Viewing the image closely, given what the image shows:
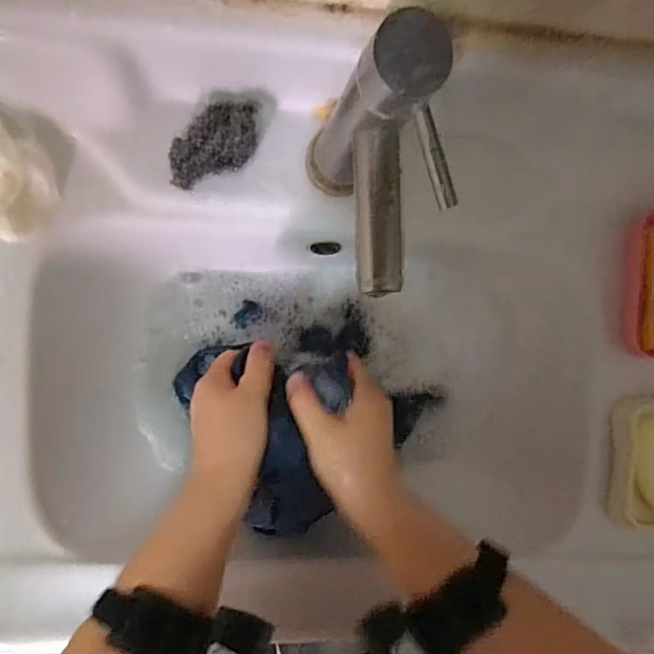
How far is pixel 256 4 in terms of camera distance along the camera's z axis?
16.21 inches

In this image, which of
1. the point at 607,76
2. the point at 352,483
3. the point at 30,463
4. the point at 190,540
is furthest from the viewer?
the point at 607,76

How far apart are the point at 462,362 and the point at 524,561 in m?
0.204

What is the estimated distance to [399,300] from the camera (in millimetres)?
581

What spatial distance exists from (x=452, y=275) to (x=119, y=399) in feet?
1.126

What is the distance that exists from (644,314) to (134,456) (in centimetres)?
48.6

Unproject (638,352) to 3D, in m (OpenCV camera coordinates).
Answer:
(0.277, 0.031, 0.525)

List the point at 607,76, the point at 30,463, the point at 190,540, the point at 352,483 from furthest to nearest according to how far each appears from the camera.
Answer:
the point at 607,76 → the point at 30,463 → the point at 352,483 → the point at 190,540

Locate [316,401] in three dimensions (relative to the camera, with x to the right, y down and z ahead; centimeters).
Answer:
(-0.9, 5.7, 38.6)

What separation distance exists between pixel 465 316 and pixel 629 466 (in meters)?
0.204

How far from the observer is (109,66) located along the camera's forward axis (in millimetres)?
419

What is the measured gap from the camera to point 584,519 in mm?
520

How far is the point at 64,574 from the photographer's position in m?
0.426

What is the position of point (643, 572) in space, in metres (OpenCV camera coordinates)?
(0.289, 0.231, 0.505)

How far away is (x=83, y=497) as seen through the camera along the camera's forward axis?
1.532 feet

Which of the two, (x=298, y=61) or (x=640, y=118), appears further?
(x=640, y=118)

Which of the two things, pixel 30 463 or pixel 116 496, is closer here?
pixel 30 463

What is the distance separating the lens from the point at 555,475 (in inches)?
21.20

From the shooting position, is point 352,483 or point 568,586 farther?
point 568,586

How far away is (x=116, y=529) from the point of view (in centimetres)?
48.5

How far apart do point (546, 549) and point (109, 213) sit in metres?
0.506

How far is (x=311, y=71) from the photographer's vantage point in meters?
0.461

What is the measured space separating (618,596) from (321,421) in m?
0.346
